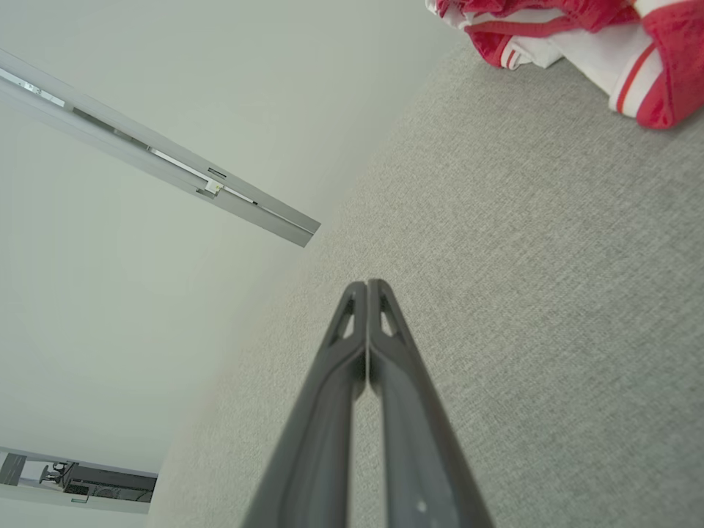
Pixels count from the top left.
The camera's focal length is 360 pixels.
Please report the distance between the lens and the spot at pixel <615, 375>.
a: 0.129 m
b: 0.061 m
a
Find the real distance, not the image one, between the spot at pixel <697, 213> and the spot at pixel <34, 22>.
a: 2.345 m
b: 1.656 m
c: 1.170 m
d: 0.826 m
d
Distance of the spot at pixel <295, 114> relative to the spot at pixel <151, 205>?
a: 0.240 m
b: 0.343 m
b
